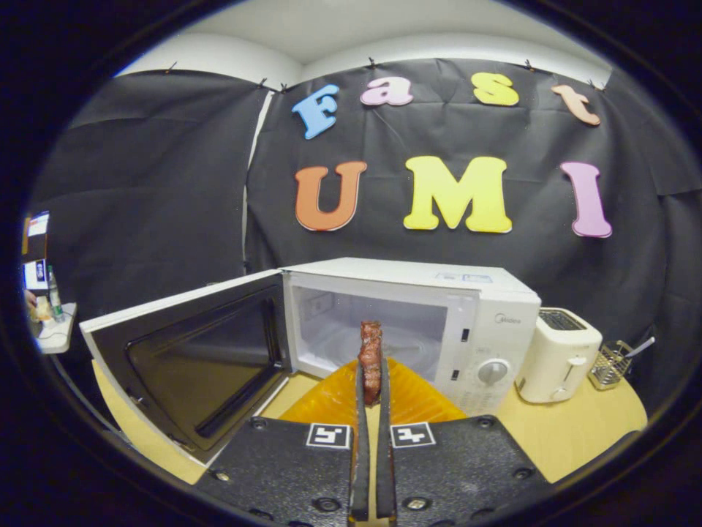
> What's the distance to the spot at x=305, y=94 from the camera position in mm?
924 mm
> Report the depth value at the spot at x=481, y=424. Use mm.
55 mm
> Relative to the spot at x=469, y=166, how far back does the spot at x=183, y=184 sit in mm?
163 mm
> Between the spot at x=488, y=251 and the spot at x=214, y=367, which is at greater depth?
the spot at x=488, y=251
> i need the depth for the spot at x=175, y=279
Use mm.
841 mm
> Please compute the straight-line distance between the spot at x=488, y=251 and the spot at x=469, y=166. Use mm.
340 mm
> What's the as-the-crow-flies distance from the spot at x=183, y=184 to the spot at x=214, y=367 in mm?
1015 mm
